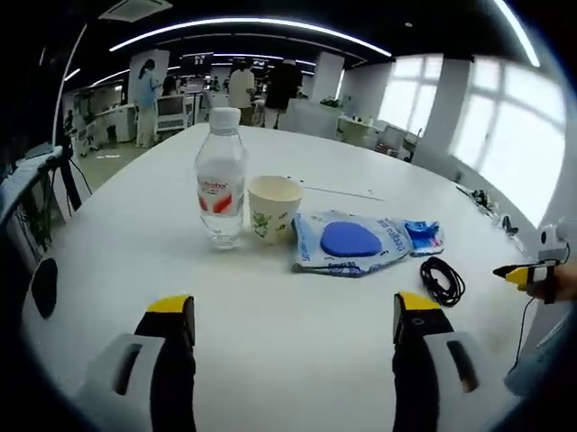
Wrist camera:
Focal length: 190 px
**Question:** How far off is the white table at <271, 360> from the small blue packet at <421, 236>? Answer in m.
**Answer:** 0.370 meters

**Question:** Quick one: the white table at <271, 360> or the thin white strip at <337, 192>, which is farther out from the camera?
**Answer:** The thin white strip

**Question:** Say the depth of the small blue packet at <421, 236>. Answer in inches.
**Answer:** 13.5 inches

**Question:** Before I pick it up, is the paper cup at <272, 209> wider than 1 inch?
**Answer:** Yep

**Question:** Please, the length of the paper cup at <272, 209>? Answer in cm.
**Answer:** 9.5 centimeters

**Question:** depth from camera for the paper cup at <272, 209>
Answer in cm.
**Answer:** 22.7 centimeters

